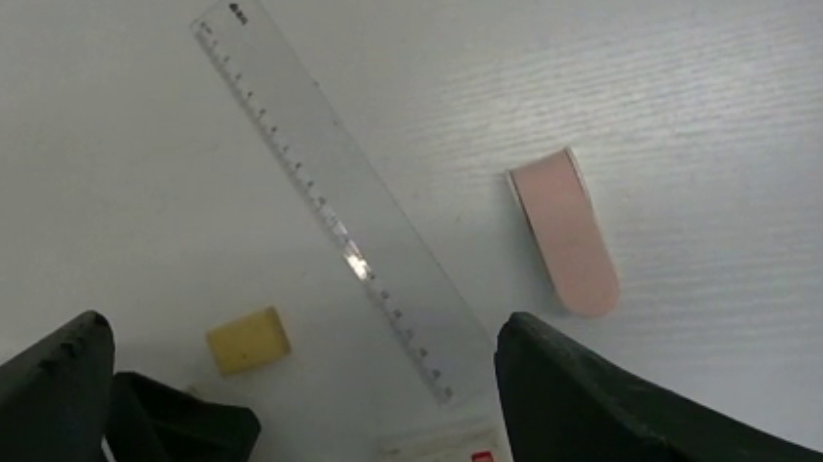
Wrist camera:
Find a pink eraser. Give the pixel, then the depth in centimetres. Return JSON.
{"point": [562, 234], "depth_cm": 29}

